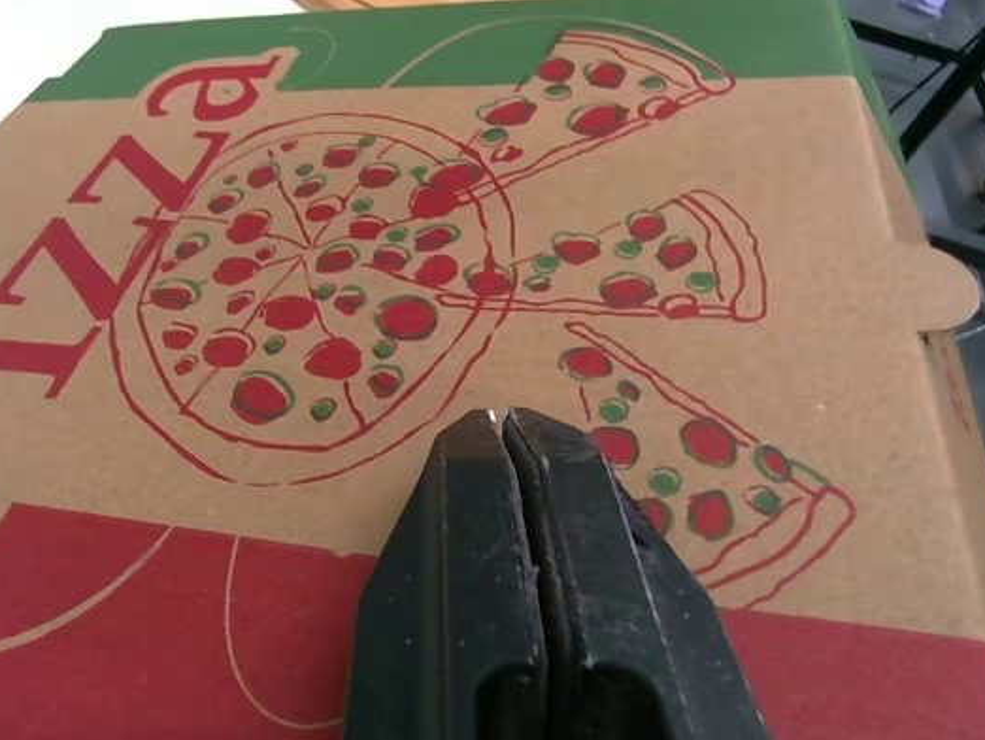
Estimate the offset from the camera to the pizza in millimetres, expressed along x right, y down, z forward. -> (41, -18, 123)
